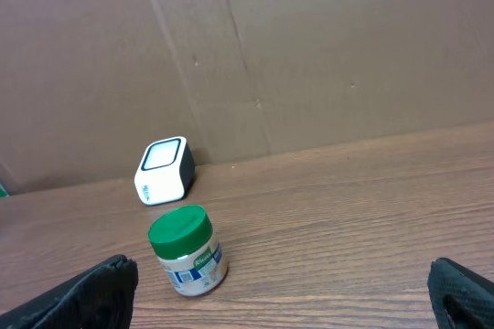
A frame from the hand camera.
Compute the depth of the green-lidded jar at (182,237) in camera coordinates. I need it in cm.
About 30.2 centimeters
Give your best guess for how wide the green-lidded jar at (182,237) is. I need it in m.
About 0.063 meters
